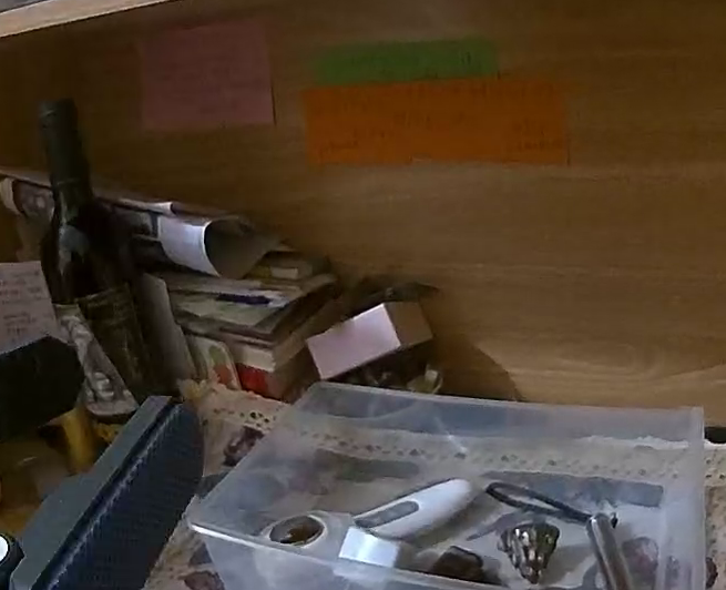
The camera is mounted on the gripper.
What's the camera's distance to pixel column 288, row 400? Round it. 52 cm
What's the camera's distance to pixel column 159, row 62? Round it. 57 cm
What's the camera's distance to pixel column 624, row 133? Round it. 43 cm
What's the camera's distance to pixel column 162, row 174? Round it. 62 cm
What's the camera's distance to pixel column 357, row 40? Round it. 49 cm
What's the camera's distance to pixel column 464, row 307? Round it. 54 cm
